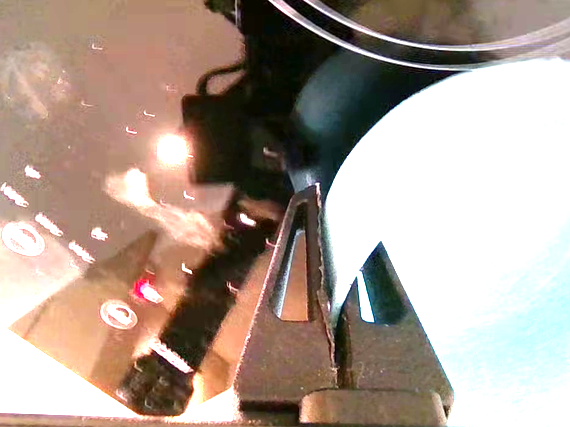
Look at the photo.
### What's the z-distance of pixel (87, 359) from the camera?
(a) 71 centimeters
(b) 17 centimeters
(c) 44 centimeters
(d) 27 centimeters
b

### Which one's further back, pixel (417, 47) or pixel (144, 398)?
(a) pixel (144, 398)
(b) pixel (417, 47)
a

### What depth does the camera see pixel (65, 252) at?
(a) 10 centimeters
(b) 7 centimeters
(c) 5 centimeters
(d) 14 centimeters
d

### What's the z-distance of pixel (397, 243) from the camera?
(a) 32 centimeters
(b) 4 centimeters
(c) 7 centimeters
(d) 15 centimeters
d

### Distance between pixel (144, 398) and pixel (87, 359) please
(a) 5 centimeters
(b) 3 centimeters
b

